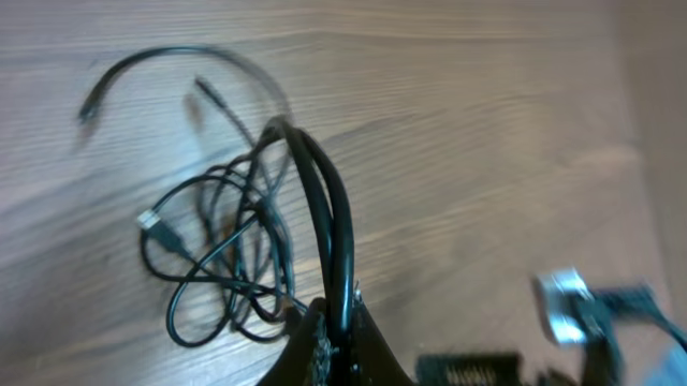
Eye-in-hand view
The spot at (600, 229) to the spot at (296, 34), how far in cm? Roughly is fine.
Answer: 59
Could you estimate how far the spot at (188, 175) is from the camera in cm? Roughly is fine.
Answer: 29
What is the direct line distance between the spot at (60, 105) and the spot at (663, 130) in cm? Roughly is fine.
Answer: 90
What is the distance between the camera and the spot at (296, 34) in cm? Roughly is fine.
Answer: 35
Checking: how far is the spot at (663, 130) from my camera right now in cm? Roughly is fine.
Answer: 65
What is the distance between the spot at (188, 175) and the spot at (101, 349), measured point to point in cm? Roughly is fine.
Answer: 15
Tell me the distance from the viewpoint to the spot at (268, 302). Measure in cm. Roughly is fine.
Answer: 32
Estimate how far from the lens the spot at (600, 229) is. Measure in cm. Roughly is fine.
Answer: 59
